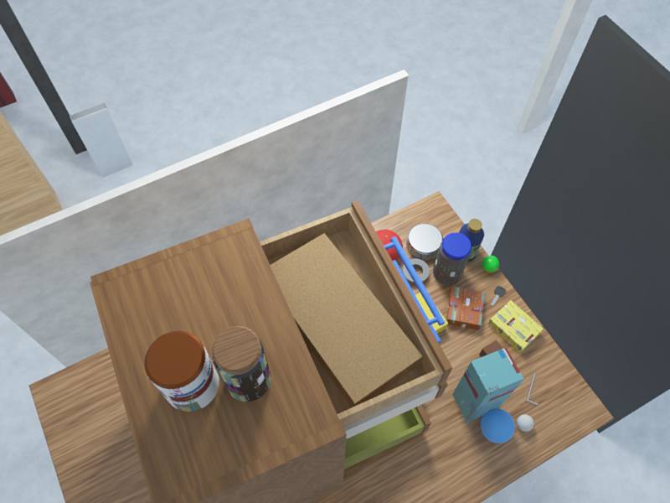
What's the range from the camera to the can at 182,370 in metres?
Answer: 0.74
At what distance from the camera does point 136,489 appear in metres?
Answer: 1.20
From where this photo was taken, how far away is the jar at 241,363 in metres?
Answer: 0.73
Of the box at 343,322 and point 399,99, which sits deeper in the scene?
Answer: point 399,99
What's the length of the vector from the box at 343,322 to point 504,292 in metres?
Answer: 0.60
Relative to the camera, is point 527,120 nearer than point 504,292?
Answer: no
